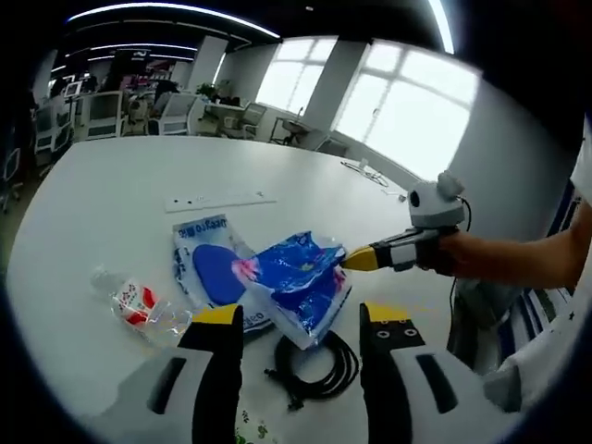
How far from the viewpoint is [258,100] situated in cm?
380.4

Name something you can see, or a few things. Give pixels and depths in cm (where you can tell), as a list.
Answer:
- smooth matt white table (111, 199)
- white power strip (216, 199): 42.5 cm
- blue-printed clear pouch (208, 267)
- water bottle (138, 303)
- coiled black cable (319, 365)

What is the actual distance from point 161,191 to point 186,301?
28.7 cm

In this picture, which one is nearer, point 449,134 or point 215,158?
point 215,158

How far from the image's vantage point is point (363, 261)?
0.227 meters

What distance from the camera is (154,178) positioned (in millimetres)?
391

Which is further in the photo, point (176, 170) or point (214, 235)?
point (176, 170)

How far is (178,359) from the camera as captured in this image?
0.049 m

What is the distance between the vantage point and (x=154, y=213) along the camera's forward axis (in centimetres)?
30.4

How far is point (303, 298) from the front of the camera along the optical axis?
0.168 meters

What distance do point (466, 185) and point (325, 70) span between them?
2693 mm

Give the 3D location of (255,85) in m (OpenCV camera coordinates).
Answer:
(-1.096, -3.226, 3.788)

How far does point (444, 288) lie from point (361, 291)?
368mm

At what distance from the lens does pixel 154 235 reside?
0.264 meters

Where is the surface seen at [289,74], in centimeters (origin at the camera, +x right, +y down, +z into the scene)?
(-24.7, -292.4, 312.4)

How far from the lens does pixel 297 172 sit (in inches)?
31.87

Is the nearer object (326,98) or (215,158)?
(215,158)

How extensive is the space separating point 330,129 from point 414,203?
9.159 ft
